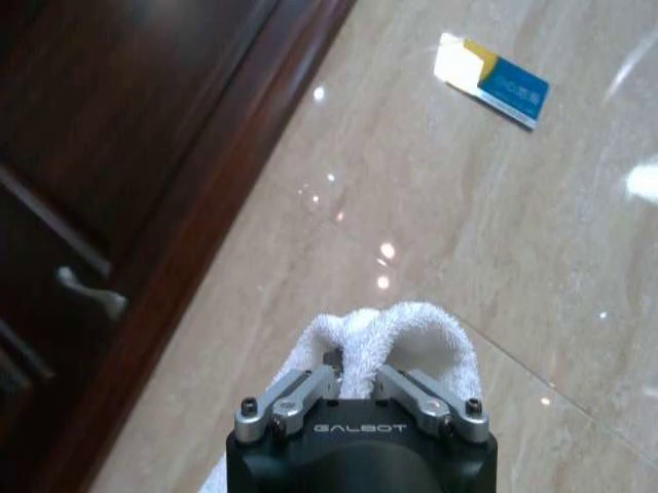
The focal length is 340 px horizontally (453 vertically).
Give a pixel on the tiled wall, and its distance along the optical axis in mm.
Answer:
(494, 206), 413 mm

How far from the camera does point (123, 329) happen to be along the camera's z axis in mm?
388

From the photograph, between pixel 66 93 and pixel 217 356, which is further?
pixel 66 93

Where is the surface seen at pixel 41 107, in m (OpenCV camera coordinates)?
(-0.537, -0.203, 0.608)

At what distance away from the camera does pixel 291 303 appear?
15.74 inches

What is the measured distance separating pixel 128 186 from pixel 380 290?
451 mm

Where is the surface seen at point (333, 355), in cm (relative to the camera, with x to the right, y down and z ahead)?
(0.0, 4.5, 19.8)

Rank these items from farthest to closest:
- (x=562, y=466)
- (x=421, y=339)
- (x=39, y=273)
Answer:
(x=39, y=273)
(x=562, y=466)
(x=421, y=339)

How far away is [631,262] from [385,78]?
0.345 metres

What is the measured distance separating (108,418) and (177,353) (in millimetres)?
82

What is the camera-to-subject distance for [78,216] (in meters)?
0.554

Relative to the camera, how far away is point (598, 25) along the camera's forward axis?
453mm

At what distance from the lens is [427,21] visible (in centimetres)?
47.4

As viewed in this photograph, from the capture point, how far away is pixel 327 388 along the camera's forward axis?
0.160m

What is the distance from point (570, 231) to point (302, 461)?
417 millimetres

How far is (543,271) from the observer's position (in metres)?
0.391

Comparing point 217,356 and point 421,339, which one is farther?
point 217,356

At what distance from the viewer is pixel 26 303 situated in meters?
0.524
